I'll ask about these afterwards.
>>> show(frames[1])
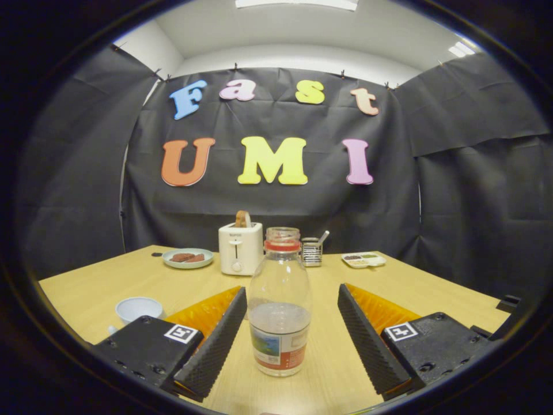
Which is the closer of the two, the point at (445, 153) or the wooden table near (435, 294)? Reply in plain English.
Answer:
In this photo, of the point at (445, 153) and the wooden table near (435, 294), the one closer to the camera is the wooden table near (435, 294).
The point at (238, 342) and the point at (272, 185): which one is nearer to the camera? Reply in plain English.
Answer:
In this photo, of the point at (238, 342) and the point at (272, 185), the one closer to the camera is the point at (238, 342).
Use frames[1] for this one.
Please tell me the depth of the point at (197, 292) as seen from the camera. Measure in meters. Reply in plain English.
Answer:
Measured from the camera, the point at (197, 292) is 0.369 m away.
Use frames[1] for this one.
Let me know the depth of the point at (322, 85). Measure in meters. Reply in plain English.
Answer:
The depth at the point at (322, 85) is 1.005 m.
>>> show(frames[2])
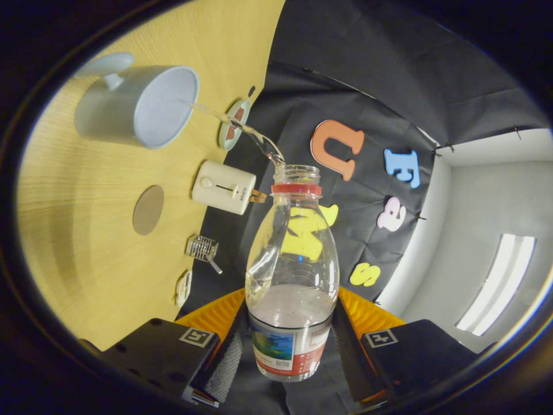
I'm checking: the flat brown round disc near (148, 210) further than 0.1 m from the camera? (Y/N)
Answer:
Y
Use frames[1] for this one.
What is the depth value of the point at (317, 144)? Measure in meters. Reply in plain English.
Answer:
The camera is separated from the point at (317, 144) by 0.942 m.
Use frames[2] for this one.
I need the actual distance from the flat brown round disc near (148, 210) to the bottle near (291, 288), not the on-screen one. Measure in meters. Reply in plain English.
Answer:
A straight line from the flat brown round disc near (148, 210) to the bottle near (291, 288) would be 0.298 m long.
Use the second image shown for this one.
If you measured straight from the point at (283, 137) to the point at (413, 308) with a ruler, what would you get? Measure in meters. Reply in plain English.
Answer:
The vector from the point at (283, 137) to the point at (413, 308) has a length of 2.712 m.
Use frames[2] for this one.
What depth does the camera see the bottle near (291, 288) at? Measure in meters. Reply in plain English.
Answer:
Relative to the camera, the bottle near (291, 288) sits at a depth of 0.094 m.
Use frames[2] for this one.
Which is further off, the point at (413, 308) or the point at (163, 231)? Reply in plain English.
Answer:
Of the two, the point at (413, 308) and the point at (163, 231), the farther is the point at (413, 308).
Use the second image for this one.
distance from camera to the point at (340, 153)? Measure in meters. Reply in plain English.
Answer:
The distance from the camera to the point at (340, 153) is 0.913 m.
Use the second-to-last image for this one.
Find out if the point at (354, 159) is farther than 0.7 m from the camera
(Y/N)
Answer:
Y
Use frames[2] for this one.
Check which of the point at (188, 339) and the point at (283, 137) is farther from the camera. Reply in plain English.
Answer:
Of the point at (188, 339) and the point at (283, 137), the more distant from the viewpoint is the point at (283, 137).
